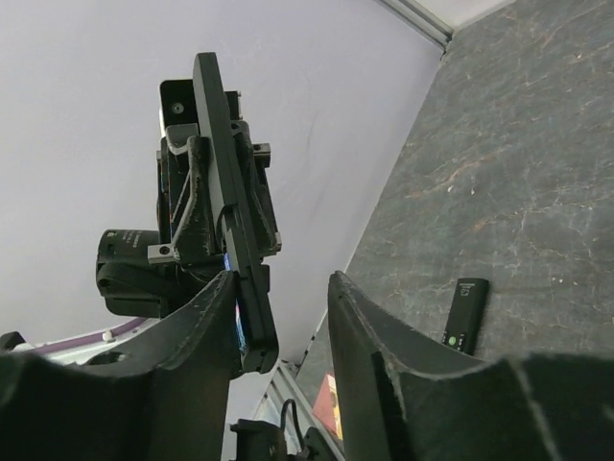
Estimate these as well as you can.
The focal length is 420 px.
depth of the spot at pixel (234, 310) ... 128 millimeters
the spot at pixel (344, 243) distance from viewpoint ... 829 millimeters
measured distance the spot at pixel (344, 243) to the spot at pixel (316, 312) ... 149 millimeters
